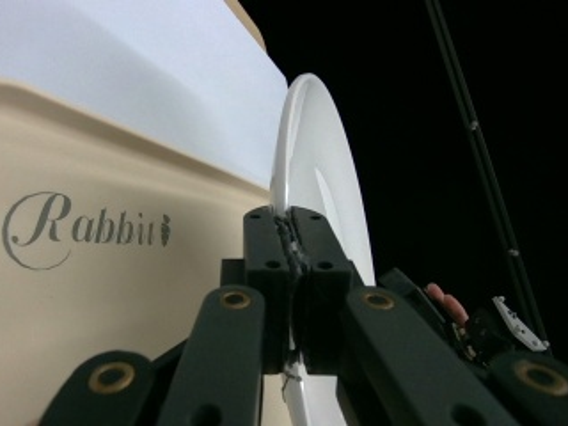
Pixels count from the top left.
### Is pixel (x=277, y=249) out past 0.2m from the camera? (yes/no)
no

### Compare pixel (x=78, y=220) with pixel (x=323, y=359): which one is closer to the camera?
pixel (x=323, y=359)

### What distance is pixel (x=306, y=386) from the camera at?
around 0.094m

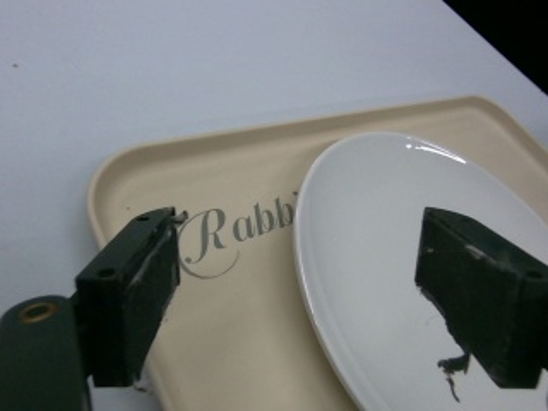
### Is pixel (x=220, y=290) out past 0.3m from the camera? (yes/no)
no

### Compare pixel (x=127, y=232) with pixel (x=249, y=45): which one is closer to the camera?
pixel (x=127, y=232)

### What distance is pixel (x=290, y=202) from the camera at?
around 0.201m

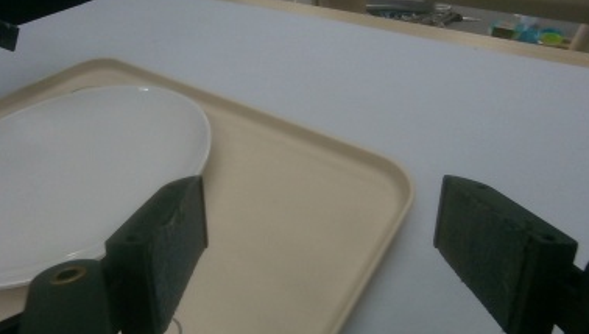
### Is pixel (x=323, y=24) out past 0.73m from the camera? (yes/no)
no

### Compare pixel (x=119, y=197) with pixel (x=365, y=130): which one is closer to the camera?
pixel (x=119, y=197)

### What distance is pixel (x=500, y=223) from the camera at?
around 0.076m

